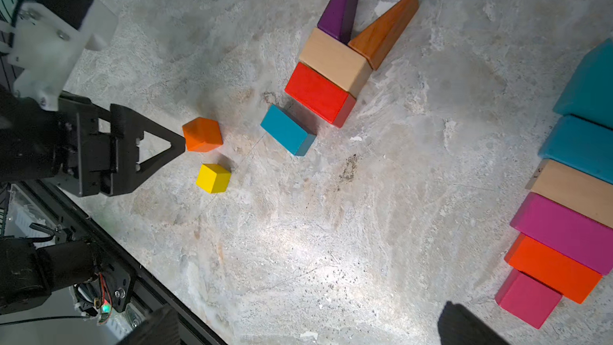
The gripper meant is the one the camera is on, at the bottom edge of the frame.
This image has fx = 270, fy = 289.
claw alignment to the orange cube seen at 201,130 (metres):
left by 0.12 / up by 0.01
fingertips to the orange cube seen at 201,130 along approach axis (metres):
0.23
the pink block seen at 574,235 left or right of hand:
right
